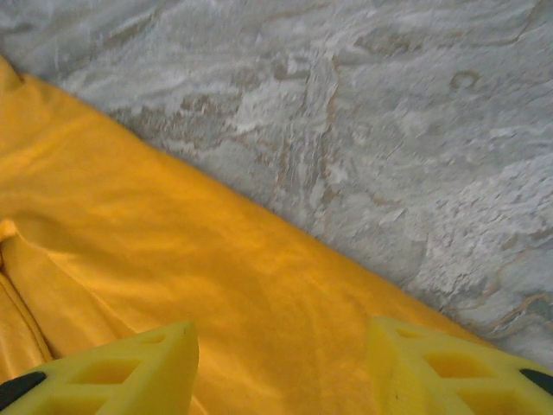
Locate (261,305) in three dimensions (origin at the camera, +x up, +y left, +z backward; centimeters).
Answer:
(-5.6, 0.9, -19.5)

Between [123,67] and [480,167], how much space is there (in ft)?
0.896

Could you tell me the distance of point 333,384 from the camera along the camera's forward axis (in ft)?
0.575

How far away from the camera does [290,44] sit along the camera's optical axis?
228 mm

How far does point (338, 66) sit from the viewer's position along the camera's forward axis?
214mm

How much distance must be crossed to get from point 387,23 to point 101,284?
25.8cm

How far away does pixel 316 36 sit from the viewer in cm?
22.3

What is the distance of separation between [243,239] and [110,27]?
0.233 metres

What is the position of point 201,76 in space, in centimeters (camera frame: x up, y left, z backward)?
(9.7, 5.6, -24.8)

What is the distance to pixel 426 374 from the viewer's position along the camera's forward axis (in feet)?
0.204

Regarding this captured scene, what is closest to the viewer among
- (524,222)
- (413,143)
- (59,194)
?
(524,222)

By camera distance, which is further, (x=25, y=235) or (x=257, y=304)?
(x=25, y=235)

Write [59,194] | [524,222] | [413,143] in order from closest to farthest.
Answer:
1. [524,222]
2. [413,143]
3. [59,194]

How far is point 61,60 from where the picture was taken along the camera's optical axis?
0.306 meters

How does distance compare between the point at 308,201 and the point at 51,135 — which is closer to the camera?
the point at 308,201

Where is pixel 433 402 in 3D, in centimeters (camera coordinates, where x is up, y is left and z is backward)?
(-3.3, -2.6, -5.6)

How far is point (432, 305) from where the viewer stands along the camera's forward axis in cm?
17.2

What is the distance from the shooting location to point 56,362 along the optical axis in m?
0.066

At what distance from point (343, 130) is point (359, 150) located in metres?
0.017

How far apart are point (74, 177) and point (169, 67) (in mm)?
113

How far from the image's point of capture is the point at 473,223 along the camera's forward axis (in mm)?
173

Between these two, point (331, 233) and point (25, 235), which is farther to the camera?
point (25, 235)

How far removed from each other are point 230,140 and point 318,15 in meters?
0.102
